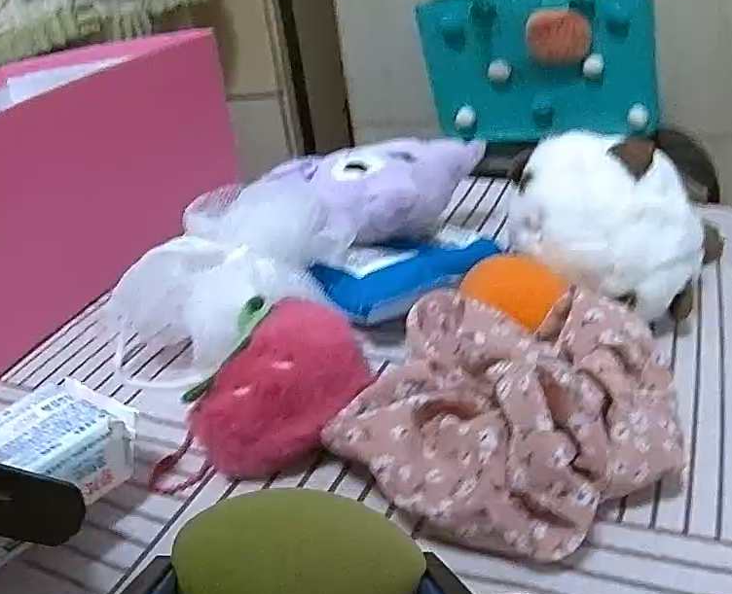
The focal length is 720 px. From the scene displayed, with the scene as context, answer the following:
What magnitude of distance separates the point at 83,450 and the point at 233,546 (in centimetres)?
9.0

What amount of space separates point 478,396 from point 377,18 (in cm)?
97.5

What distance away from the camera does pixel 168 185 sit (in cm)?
39.5

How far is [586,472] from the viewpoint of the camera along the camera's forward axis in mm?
175

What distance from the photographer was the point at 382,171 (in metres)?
0.303

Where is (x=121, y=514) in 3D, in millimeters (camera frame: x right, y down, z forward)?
(-75, 66, 208)

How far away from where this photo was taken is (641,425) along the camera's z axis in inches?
7.28

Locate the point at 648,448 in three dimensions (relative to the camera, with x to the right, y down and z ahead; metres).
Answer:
(0.076, 0.038, 0.182)

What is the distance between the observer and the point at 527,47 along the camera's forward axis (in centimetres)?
85.6

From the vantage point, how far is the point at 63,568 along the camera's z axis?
0.188 metres

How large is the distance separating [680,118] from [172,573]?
1061mm

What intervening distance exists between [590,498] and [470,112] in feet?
2.681

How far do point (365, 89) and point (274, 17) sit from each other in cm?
25.9

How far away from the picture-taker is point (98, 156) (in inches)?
13.32

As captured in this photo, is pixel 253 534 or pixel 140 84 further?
pixel 140 84

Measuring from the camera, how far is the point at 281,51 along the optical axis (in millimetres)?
1267

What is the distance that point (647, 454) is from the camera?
18.1cm

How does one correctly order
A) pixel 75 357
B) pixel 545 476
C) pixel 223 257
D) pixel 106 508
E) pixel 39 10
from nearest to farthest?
pixel 545 476, pixel 106 508, pixel 223 257, pixel 75 357, pixel 39 10

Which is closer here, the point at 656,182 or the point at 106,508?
the point at 106,508

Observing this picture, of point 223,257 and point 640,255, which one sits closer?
point 640,255

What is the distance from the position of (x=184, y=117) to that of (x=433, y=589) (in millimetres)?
343

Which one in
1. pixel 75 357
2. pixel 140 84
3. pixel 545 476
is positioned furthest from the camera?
pixel 140 84

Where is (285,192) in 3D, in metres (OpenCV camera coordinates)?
(-0.033, -0.044, 0.305)
